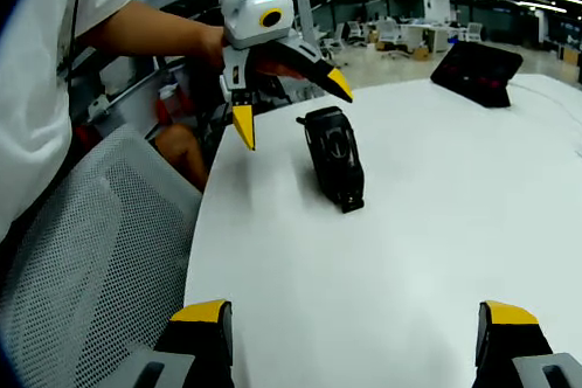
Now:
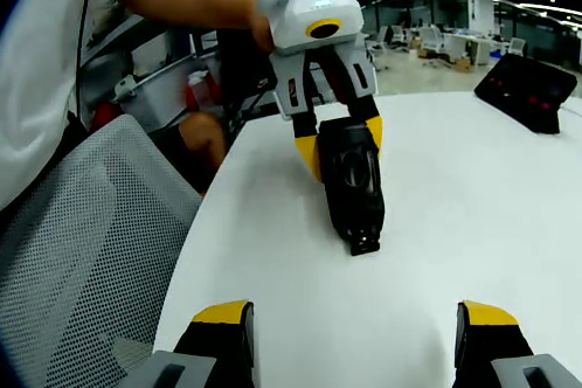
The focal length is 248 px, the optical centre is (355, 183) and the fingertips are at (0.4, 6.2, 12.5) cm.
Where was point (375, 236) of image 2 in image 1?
[359, 196]
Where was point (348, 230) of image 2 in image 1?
[338, 194]
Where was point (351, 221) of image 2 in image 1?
[339, 187]
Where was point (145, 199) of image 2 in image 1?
[150, 200]
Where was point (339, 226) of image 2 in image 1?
[330, 193]
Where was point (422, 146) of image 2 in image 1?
[387, 129]
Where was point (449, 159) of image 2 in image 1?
[412, 137]
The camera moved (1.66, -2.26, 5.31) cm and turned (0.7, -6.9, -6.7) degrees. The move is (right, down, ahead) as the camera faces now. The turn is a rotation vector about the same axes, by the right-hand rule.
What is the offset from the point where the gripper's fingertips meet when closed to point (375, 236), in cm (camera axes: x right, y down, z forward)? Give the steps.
Match in image 1: (359, 196)
Lens distortion: small
With the camera's turn undone = (359, 196) rotated by (-0.7, 6.9, 6.7) degrees = (387, 201)
Disparity in y = 201 - 236 = -35 px
Pixels from centre = 201 - 183 = 18 px
Depth = (focal length * move down - pixels from centre * move ahead) / disparity = (248 * (-2.26) - 18 * 5.31) / (-35) = (-560.48 - 95.58) / (-35) = -656.06 / (-35) = 18.7 cm
Right of the camera = (x - centre x) * depth / focal length = (375 - 355) * 18.7 / 248 = 1.5 cm
Down from the camera = (y - centre y) * depth / focal length = (236 - 183) * 18.7 / 248 = 4.0 cm
From the fingertips = (right, down, depth) - fingertips = (1.5, 4.0, 18.7) - (0.4, 6.2, 12.5) = (1.1, -2.2, 6.2) cm
Between the fingers? no
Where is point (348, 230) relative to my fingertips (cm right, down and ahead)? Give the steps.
Match in image 1: (338, 194)
Lens distortion: small
With the camera's turn undone = (338, 194) rotated by (-0.7, 6.9, 6.7) degrees = (366, 197)
Disparity in y = 197 - 230 = -33 px
Pixels from centre = 197 - 183 = 14 px
Depth = (focal length * move down - pixels from centre * move ahead) / disparity = (248 * (-2.26) - 14 * 5.31) / (-33) = (-560.48 - 74.34) / (-33) = -634.82 / (-33) = 19.2 cm
Right of the camera = (x - centre x) * depth / focal length = (348 - 355) * 19.2 / 248 = -0.5 cm
Down from the camera = (y - centre y) * depth / focal length = (230 - 183) * 19.2 / 248 = 3.6 cm
From the fingertips = (right, down, depth) - fingertips = (-0.5, 3.6, 19.2) - (0.4, 6.2, 12.5) = (-0.9, -2.6, 6.7) cm
Between the fingers? no
